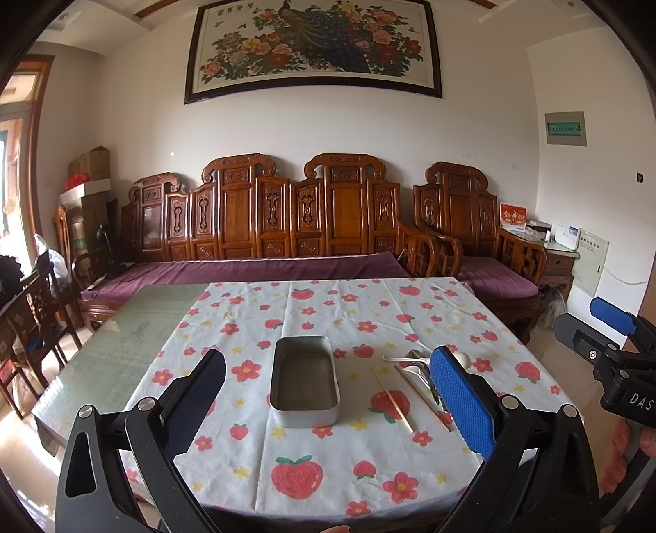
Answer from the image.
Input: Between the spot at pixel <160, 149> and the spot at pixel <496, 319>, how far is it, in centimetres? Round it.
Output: Around 221 centimetres, point to point.
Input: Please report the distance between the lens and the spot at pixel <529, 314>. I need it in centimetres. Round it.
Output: Roughly 113 centimetres.
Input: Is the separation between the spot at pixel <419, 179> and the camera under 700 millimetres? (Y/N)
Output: N
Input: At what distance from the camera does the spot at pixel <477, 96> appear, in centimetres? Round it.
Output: Depth: 128 centimetres.
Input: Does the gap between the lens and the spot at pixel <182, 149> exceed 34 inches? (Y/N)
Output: Y
